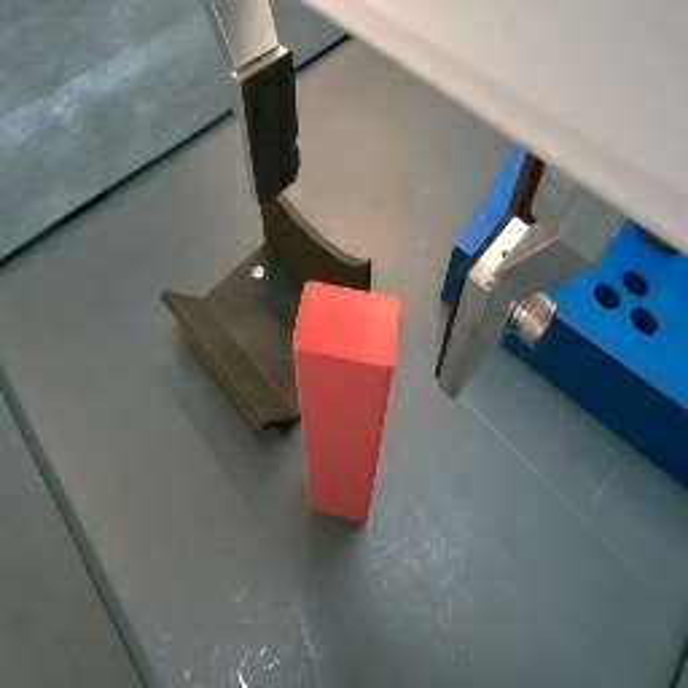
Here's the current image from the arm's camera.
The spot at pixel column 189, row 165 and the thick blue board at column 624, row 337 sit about 41.0 cm from each other.
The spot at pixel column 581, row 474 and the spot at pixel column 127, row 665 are 30.8 cm apart.
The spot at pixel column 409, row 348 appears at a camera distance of 34.3 cm.
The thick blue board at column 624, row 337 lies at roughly 28.6 cm from the camera.
